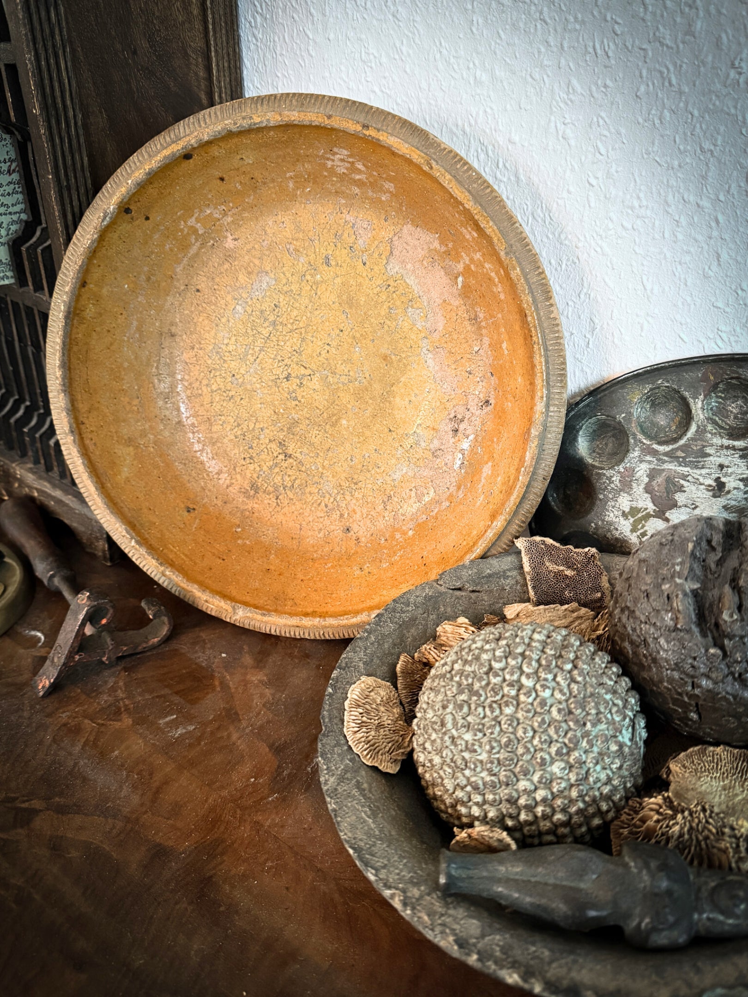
Operator: What would a ruler say the dried mushroom located at (376, 724) is, lengthwise? Report lengths in cm.
Robot: around 5.2 centimeters
Operator: What depth would a depth sensor at the camera report for the dried mushroom located at (376, 724)? Report lengths in cm.
Robot: around 51.1 centimeters
